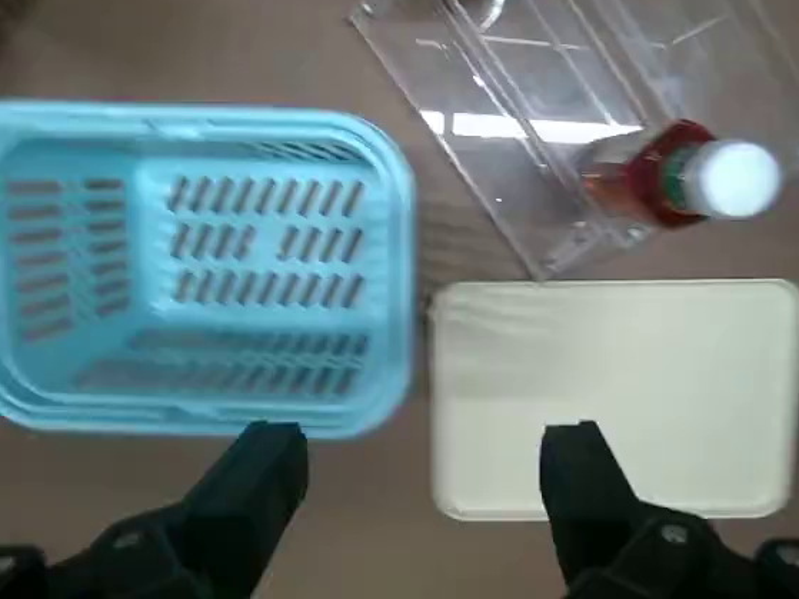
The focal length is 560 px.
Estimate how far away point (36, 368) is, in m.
0.42
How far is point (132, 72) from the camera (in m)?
0.53
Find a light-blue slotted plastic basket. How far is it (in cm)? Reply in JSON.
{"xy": [206, 273], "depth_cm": 56.2}
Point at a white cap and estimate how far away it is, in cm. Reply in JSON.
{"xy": [733, 177], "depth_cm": 27.0}
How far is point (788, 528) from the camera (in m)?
0.61
